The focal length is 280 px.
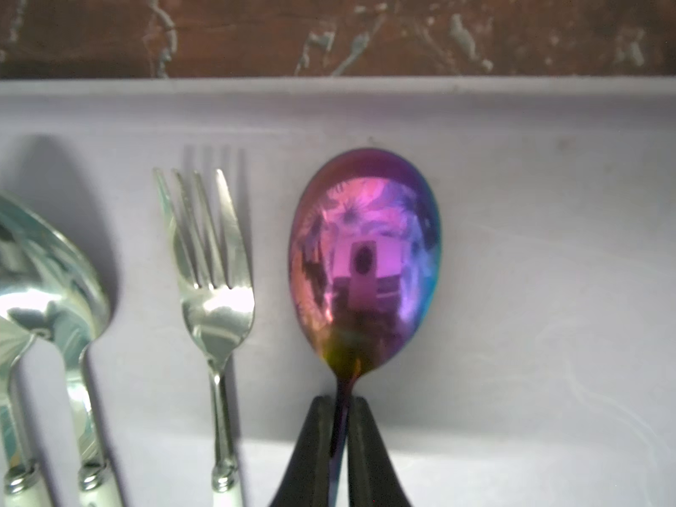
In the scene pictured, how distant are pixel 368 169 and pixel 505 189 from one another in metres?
0.038

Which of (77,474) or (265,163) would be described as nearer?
(265,163)

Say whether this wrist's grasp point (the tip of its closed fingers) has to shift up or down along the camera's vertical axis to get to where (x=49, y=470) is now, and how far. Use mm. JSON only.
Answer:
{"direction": "down", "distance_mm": 29}

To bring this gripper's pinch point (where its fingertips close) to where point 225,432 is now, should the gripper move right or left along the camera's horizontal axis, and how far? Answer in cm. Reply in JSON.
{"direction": "left", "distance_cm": 4.1}

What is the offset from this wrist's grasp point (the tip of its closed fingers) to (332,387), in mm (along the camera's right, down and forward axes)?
(-3, -8, 0)

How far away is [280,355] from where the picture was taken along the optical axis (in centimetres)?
9.4

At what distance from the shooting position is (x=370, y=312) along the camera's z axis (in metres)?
0.078

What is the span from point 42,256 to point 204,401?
62 millimetres

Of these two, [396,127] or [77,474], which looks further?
[77,474]

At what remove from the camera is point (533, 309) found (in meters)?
0.085

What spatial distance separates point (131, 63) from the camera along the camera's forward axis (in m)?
0.080

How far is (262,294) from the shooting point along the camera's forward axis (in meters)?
0.090

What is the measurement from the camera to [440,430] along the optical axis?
0.097 m

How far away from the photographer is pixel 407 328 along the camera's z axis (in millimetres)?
81

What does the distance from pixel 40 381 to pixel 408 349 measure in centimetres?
13.1

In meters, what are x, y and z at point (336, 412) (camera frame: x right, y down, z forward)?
(-0.001, 0.047, 0.090)

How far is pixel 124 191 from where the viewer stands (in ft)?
0.278

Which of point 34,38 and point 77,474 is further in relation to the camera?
point 77,474

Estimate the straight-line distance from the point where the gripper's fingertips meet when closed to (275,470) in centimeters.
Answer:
3.6

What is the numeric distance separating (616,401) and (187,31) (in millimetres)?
165

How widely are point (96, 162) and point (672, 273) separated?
169 millimetres

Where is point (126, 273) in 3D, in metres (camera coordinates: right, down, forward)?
(-0.067, 0.006, 0.091)

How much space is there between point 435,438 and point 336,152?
0.094 m

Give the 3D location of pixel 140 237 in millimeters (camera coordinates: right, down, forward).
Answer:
(-61, -5, 88)

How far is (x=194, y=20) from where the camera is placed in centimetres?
7.6
